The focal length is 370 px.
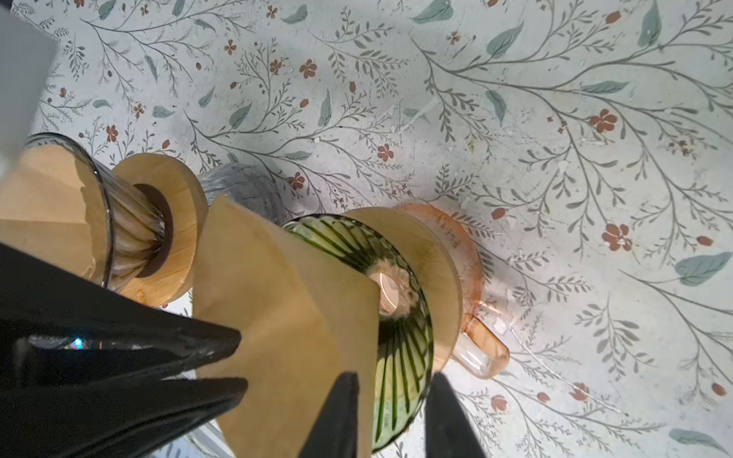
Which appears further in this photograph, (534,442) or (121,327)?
(534,442)

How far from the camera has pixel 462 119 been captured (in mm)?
280

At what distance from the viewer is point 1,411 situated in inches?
3.54

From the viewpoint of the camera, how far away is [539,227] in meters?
0.266

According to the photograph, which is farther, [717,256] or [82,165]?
[717,256]

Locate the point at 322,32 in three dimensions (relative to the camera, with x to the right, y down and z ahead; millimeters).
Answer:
(-39, -166, 321)

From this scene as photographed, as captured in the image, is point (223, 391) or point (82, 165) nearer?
point (223, 391)

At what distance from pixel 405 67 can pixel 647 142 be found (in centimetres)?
18.4

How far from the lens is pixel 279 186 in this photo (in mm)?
350

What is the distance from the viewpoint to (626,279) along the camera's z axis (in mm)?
248

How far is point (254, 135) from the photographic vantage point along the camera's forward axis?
0.358 meters

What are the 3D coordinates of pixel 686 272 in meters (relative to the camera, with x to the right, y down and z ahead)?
(0.209, 0.026, 0.233)

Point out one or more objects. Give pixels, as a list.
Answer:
- clear ribbed glass dripper [132,236]
- pink-tinted glass mug [480,351]

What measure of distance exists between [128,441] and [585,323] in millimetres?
262

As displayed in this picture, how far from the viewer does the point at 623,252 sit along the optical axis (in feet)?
0.809

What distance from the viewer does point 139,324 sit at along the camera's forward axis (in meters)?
0.121

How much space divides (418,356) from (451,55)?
221 millimetres

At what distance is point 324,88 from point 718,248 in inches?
12.17
